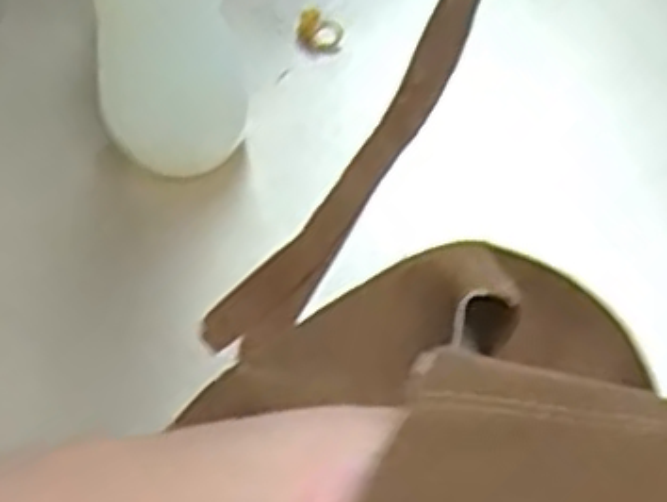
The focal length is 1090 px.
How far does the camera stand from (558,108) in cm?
56.4

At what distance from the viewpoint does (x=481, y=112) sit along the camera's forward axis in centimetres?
56.4

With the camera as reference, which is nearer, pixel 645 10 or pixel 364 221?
pixel 364 221

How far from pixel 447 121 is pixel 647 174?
10.4 centimetres

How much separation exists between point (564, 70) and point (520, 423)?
439 mm

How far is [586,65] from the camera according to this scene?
581 mm

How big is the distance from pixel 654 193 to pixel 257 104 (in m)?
0.21

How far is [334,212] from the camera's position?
531mm

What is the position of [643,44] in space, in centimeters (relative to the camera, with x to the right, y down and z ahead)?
(16.8, -11.2, 58.9)

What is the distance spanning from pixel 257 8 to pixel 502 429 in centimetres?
50.0

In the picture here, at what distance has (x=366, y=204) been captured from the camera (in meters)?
0.53

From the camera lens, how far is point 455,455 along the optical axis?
6.50 inches

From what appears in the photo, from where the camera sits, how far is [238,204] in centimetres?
54.8

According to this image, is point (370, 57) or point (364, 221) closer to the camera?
point (364, 221)

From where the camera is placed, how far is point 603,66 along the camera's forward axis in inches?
22.92

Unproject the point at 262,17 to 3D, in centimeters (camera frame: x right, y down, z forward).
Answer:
(-4.0, -13.3, 62.5)

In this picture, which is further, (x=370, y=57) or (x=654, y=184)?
(x=370, y=57)

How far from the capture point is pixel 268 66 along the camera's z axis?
1.946 ft

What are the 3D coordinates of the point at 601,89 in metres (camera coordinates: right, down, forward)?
(0.141, -0.085, 0.570)

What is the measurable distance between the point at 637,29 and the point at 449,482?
0.48 metres

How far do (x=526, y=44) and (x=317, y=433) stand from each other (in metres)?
0.46
